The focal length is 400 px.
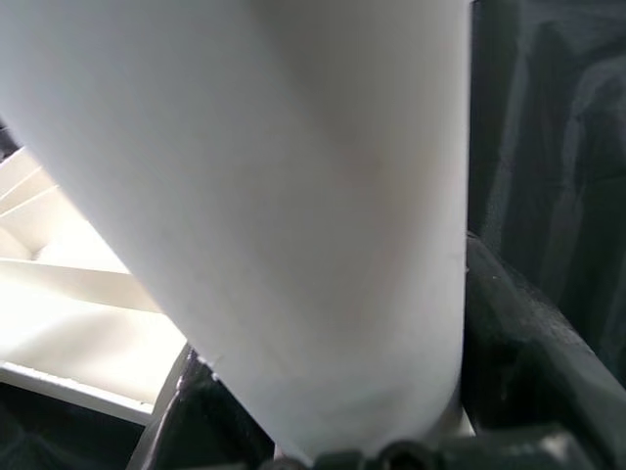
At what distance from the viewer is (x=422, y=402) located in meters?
0.060

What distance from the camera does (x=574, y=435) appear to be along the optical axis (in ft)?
0.189

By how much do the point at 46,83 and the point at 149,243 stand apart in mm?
23

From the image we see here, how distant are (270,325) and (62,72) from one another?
1.67 inches

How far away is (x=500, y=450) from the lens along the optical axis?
5.2cm

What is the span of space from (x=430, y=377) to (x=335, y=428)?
1.7 centimetres

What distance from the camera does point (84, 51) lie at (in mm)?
43

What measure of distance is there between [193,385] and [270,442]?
0.053 feet

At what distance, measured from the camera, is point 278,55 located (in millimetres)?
43

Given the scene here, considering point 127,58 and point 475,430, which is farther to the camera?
point 475,430

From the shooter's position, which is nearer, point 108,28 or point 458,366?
point 108,28

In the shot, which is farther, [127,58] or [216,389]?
[216,389]

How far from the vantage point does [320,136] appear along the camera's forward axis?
48 mm

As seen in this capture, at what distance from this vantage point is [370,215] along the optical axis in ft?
0.178

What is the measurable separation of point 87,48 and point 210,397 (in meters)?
0.052

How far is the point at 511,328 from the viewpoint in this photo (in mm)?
58

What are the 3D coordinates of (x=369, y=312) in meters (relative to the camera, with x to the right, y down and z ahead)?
(0.009, 0.013, 0.061)

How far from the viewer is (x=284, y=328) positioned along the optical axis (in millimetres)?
62

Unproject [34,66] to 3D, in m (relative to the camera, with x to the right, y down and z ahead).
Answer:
(-0.031, -0.018, 0.044)

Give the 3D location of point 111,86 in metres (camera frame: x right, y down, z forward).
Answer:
(-0.023, -0.016, 0.044)
